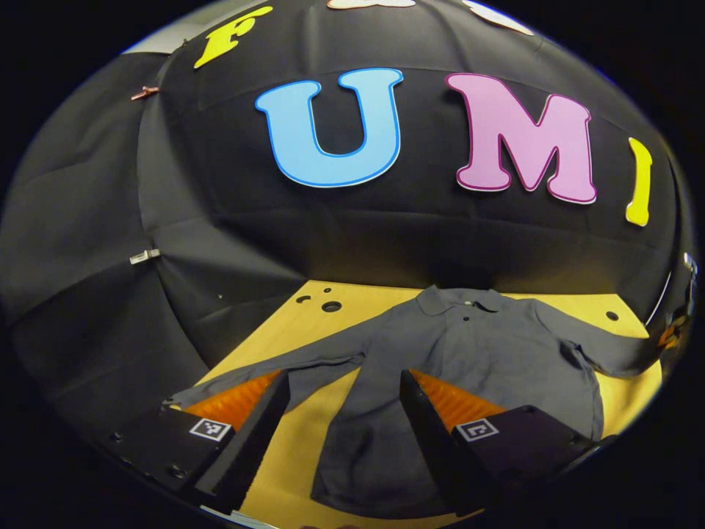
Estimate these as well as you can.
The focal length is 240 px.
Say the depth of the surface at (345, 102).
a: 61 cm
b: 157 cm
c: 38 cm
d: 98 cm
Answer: c
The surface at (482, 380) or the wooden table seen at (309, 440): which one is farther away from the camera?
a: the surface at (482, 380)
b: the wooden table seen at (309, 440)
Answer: a
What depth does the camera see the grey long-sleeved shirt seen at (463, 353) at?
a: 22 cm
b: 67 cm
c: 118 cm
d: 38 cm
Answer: d
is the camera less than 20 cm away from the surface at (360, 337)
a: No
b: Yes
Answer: a
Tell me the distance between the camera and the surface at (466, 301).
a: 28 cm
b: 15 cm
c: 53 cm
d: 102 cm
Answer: c
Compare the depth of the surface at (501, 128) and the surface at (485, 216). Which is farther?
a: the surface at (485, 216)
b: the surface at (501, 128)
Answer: a
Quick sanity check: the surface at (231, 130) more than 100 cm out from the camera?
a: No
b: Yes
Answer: a
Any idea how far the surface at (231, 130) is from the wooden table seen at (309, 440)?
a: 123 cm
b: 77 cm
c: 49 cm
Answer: b
